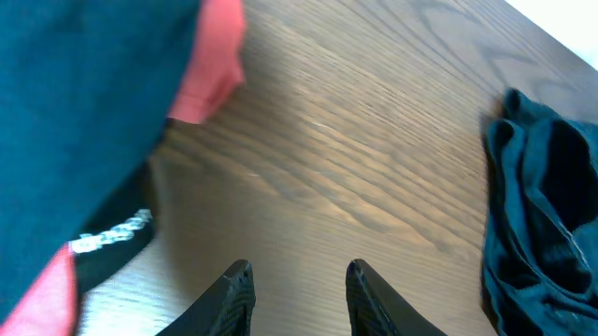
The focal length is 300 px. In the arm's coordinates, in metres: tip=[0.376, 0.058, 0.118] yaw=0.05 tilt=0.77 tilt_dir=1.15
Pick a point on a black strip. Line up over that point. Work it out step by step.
Black strip: pixel (111, 237)
Going straight down, the gripper lands at: (225, 252)
Offset right in the image: about -0.066 m
Offset up in the image: about 0.010 m
Image right, in the arm's axes = (cos(yaw), sin(yaw)) = (cos(0.05), sin(0.05)) = (0.999, 0.050)
Image up, in the arm's axes = (-sin(yaw), cos(yaw)) = (-0.050, 0.999)
Move = offset right * image right + offset up * image up = -0.066 * (0.999, 0.050) + 0.010 * (-0.050, 0.999) = (-0.066, 0.007) m
Goal = tip + move = (0.376, 0.058) + (-0.066, 0.007) = (0.310, 0.065) m
Distance to move = sqrt((-0.066)^2 + 0.007^2) = 0.066 m
Lined up before the move (within 0.02 m)? 0.066 >= 0.02, so no
